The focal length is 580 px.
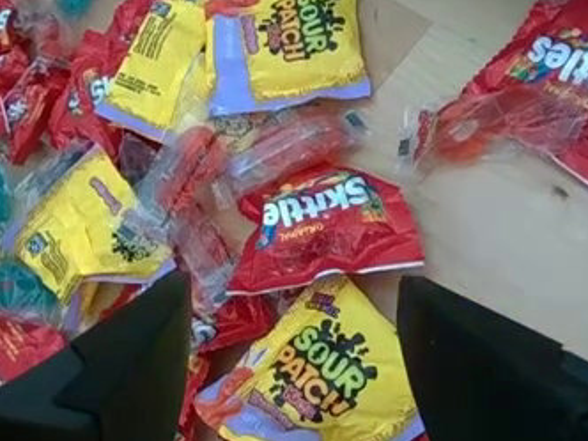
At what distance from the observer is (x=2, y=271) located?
11.94 inches

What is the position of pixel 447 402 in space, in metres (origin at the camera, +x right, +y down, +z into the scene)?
(0.023, 0.027, 0.089)

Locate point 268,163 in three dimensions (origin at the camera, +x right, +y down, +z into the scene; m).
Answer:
(-0.012, -0.027, 0.267)

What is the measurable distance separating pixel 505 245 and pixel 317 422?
0.330ft

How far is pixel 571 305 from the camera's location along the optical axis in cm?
22.1

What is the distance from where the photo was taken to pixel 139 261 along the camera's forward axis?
0.274 meters

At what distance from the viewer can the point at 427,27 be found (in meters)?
0.275

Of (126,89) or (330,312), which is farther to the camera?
(126,89)

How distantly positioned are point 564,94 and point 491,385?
0.613 feet

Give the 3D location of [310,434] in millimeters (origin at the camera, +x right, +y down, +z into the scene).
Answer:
(6, 79, 218)

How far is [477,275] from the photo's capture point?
0.236 metres

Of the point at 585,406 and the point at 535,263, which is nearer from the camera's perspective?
the point at 585,406

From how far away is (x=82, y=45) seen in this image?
1.082 ft

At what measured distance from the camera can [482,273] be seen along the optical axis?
235mm

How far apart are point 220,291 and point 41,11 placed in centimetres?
24.7

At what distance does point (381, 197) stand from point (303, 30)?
0.312ft

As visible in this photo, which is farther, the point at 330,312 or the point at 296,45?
the point at 296,45

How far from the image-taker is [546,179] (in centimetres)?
23.4

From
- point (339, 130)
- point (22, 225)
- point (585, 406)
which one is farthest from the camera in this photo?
point (22, 225)

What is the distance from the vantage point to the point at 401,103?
0.269 metres

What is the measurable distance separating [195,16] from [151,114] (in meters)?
0.058

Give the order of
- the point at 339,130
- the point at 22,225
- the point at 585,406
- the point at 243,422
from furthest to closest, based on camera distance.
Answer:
the point at 22,225 → the point at 339,130 → the point at 243,422 → the point at 585,406

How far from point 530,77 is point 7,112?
295mm
